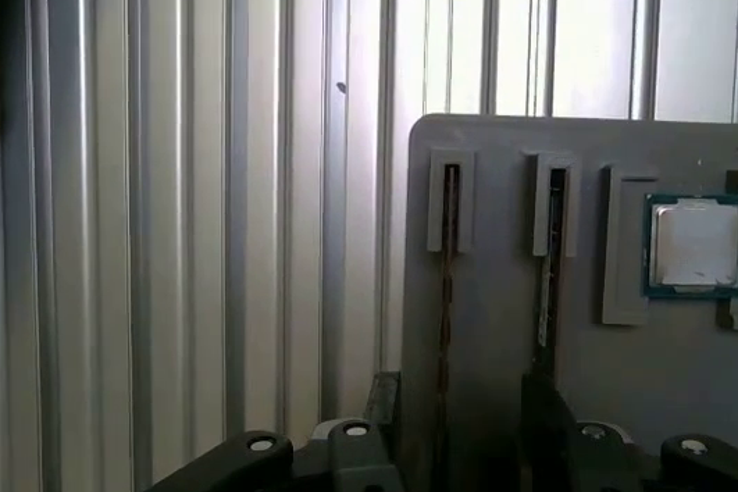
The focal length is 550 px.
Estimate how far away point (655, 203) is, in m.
0.195
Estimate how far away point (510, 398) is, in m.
0.214
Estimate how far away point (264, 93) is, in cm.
21.5
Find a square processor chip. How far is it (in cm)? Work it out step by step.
Pixel: (694, 234)
Edge pixels: (696, 196), (696, 298)
Span in pixels = 298 − 196 = 102 px
Actual span ≈ 3.7 cm
Depth = focal length × actual span / span in pixels = 550 × 3.7 / 102 = 20.0 cm
